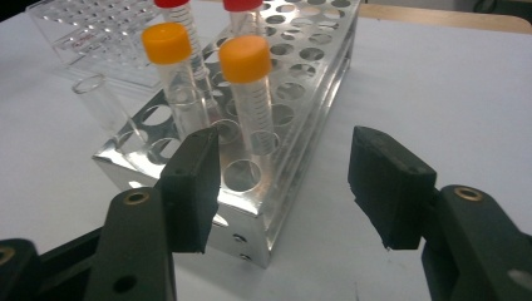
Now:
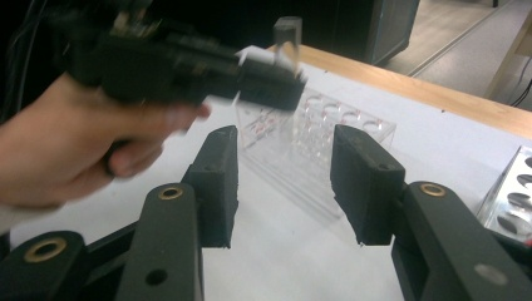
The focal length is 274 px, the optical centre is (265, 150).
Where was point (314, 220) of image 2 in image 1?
[133, 98]
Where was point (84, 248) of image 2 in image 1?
on the gripper
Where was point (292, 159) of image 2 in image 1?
[104, 55]
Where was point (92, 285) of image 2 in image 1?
on the gripper
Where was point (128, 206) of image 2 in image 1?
out of view
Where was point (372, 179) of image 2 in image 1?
on the gripper
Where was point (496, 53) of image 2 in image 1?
out of view
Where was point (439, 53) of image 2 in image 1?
out of view
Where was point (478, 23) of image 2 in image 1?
out of view
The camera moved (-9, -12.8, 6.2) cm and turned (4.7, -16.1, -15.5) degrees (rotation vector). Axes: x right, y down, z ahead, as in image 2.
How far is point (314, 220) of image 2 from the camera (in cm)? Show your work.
Same point in image 1: (133, 98)
Lens distortion: small
Without the rotation = (133, 98) rotated by (-4.7, 16.1, 15.5) degrees = (233, 104)
Parallax in y = 104 - 220 = -116 px
Pixels from centre = 104 - 150 = -46 px
Depth = (focal length × move down - pixels from centre × move ahead) / parallax = (274 × (-12.8) - (-46) × 6.2) / (-116) = (-3507.2 - (-285.2)) / (-116) = -3222 / (-116) = 27.8 cm
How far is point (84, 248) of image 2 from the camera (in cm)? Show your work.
Same point in image 1: it moves with the camera, so can't triangulate
Estimated depth ≈ 5.7 cm
